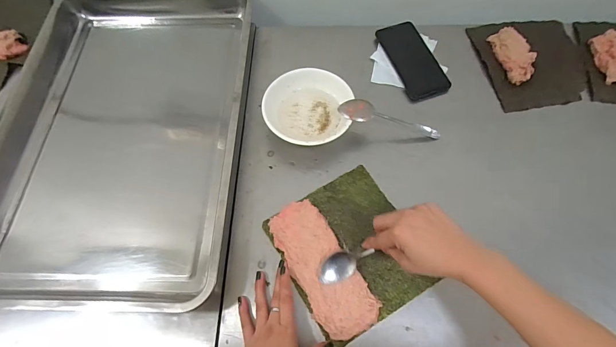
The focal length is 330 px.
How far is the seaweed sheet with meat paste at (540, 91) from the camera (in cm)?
59.8
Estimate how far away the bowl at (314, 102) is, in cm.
53.9
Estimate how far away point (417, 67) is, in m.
0.612
